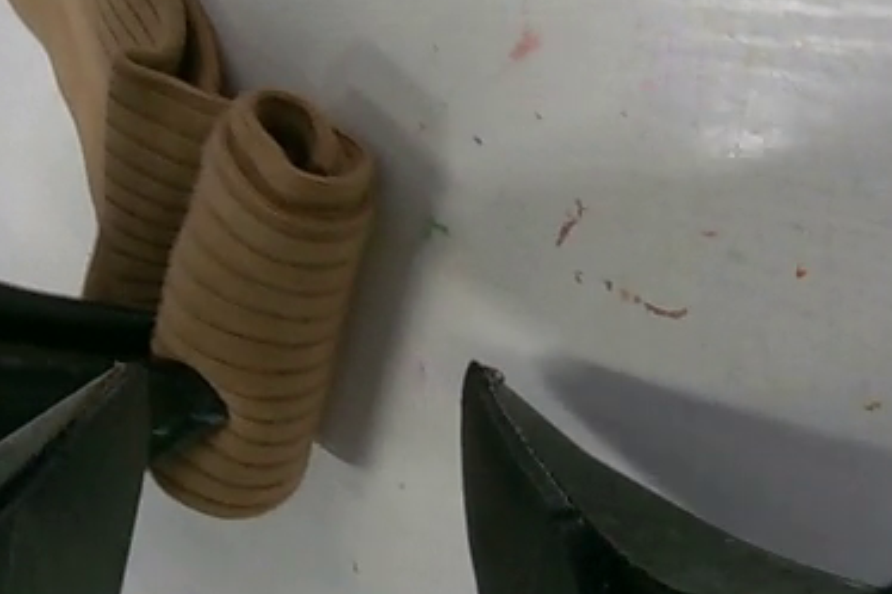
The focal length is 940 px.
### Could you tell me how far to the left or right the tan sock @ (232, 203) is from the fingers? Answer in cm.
1.2cm left

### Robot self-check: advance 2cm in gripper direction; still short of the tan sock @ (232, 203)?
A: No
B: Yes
B

